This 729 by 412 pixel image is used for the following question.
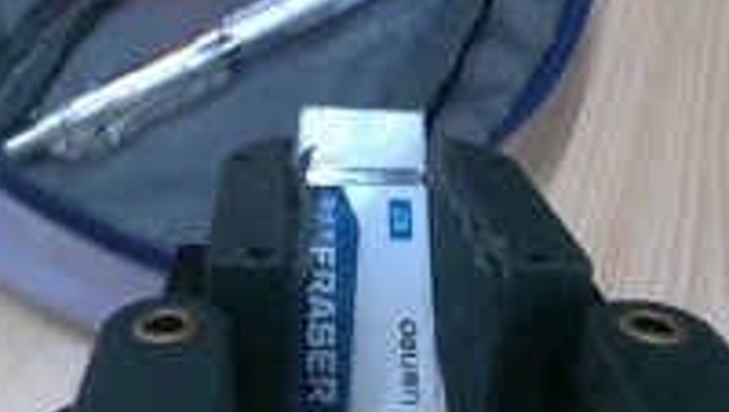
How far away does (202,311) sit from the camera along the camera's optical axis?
7.7cm

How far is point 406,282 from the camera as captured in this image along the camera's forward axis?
9.9cm

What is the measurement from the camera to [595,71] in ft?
0.759

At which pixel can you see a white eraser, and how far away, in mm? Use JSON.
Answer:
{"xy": [366, 260], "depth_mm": 100}

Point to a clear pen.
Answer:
(246, 38)

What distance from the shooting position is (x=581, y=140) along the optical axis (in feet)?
0.717

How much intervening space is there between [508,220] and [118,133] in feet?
0.435

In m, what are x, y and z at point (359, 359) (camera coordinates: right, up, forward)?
(-0.001, -0.018, 0.093)

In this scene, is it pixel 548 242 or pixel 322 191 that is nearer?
pixel 548 242

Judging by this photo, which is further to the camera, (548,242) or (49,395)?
(49,395)

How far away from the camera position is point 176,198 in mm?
188

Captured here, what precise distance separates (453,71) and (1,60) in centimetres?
11.8

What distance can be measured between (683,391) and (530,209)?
0.030 metres

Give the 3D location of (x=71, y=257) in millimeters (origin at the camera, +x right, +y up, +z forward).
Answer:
(-59, -10, 156)

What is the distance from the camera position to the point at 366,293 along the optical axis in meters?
0.097

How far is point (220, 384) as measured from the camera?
0.222 feet

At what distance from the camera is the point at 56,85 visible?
20.3 centimetres

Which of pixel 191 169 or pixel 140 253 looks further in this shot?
pixel 191 169

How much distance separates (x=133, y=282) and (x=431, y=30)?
11.0cm
